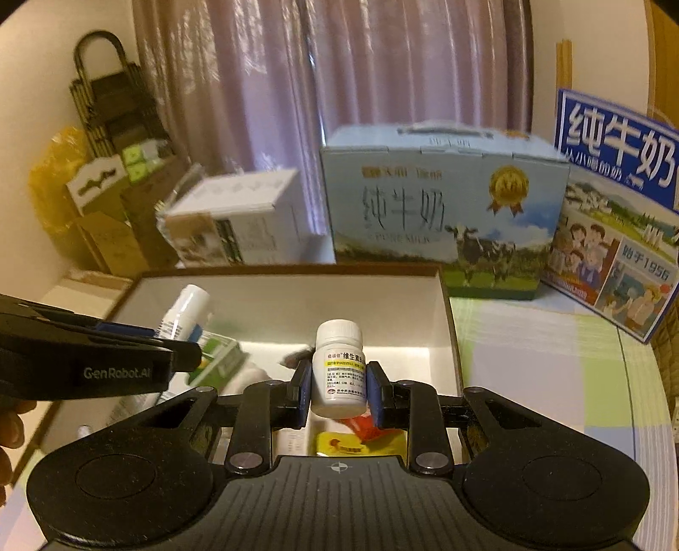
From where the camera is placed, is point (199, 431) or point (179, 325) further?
point (179, 325)

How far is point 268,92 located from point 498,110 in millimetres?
966

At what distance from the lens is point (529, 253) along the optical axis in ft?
1.100

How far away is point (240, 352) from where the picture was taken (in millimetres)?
361

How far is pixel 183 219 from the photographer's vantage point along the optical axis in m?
0.408

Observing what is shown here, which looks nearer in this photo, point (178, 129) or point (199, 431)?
point (199, 431)

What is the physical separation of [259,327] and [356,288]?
13.3cm

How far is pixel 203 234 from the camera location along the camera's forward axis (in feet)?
1.381

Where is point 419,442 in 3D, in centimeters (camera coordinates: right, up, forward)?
(1.9, -3.4, 6.5)

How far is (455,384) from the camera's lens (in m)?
0.194

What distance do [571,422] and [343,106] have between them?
1.298 metres

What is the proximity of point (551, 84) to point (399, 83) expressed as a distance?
617 mm

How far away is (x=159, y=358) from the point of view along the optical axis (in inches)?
4.29

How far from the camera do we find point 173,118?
4.653ft

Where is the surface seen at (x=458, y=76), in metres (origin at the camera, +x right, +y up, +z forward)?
(0.438, 0.797, 0.901)

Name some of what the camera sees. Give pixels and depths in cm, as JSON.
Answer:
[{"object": "yellow packet", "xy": [357, 445], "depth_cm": 26.5}, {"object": "small white pill bottle", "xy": [338, 365], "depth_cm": 13.4}, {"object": "checked cloth", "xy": [543, 360], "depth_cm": 31.3}]

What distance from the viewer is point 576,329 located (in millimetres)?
333
